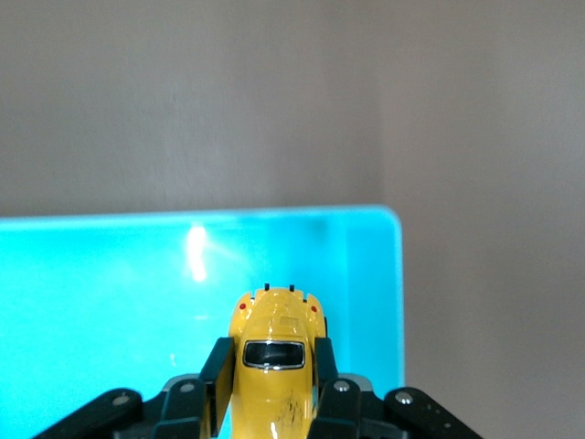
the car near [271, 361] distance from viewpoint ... 14.3 centimetres.
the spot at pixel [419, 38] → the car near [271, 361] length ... 28.7 centimetres.
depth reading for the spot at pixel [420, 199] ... 30.1 centimetres.
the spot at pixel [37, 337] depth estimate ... 28.2 centimetres.
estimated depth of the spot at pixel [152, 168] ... 28.6 centimetres.
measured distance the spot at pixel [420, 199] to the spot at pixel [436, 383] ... 16.0 centimetres.
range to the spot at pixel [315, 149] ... 29.4 centimetres.
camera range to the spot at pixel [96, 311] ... 28.3 centimetres.
